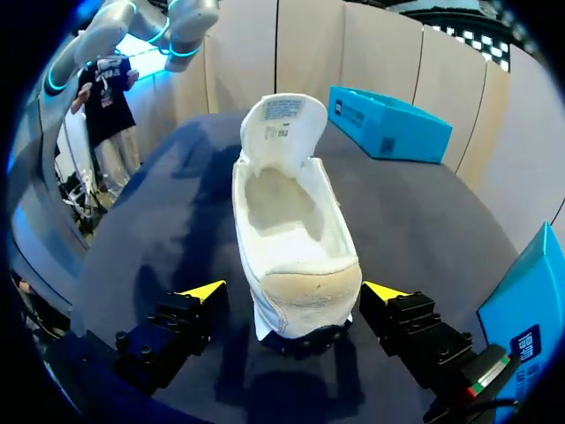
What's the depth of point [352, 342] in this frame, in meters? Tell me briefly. The estimated depth of point [352, 342] from the camera is 0.149 m.
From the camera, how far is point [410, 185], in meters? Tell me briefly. The range from the camera to point [410, 185] is 0.350 m.
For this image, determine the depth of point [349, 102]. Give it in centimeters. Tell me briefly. The distance between the lens and point [349, 102] is 47.5 cm.
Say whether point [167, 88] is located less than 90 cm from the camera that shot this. No
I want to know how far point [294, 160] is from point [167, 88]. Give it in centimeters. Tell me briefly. Point [294, 160] and point [167, 88] are 205.5 cm apart.
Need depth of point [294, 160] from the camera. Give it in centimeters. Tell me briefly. Along the camera's viewing axis, point [294, 160] is 19.0 cm out.
